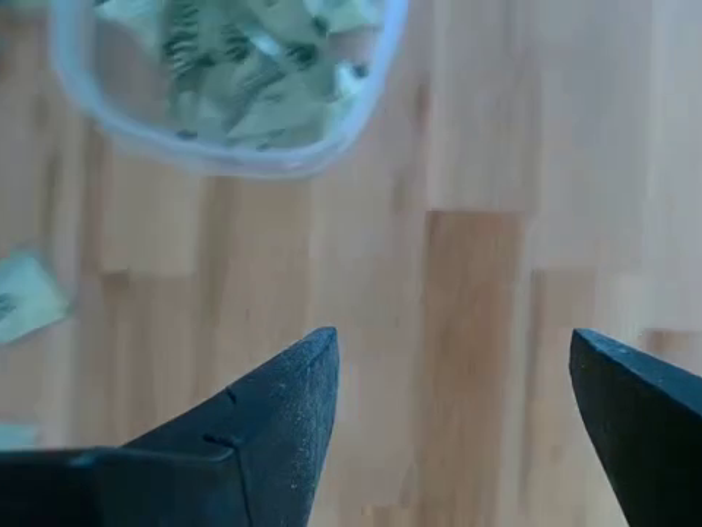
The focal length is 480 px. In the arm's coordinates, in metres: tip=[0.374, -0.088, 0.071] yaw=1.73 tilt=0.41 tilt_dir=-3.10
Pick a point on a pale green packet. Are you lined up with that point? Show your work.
Pale green packet: pixel (13, 302)
Where the gripper would land: (431, 322)
Error right in the picture ~ -0.154 m
Error up in the picture ~ 0.008 m
Picture right, in the arm's axes = (cos(yaw), sin(yaw)) = (cos(1.73), sin(1.73)) = (-0.159, 0.987)
Picture up, in the arm's axes = (-sin(yaw), cos(yaw)) = (-0.987, -0.159)
Move = error right * picture right + error up * picture up = -0.154 * (-0.159, 0.987) + 0.008 * (-0.987, -0.159) = (0.017, -0.153) m
Goal = tip + move = (0.374, -0.088) + (0.017, -0.153) = (0.391, -0.241) m
Length of the move = sqrt(0.017**2 + (-0.153)**2) = 0.154 m
Lined up (within 0.02 m)? 0.154 >= 0.02, so no
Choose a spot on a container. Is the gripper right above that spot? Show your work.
Container: pixel (91, 53)
Where the gripper would land: (431, 322)
Error right in the picture ~ -0.130 m
Error up in the picture ~ 0.103 m
Picture right, in the arm's axes = (cos(yaw), sin(yaw)) = (cos(1.73), sin(1.73)) = (-0.159, 0.987)
Picture up, in the arm's axes = (-sin(yaw), cos(yaw)) = (-0.987, -0.159)
Move = error right * picture right + error up * picture up = -0.130 * (-0.159, 0.987) + 0.103 * (-0.987, -0.159) = (-0.081, -0.145) m
Goal = tip + move = (0.374, -0.088) + (-0.081, -0.145) = (0.293, -0.233) m
Length of the move = sqrt((-0.081)**2 + (-0.145)**2) = 0.166 m
Lined up (within 0.02 m)? 0.166 >= 0.02, so no
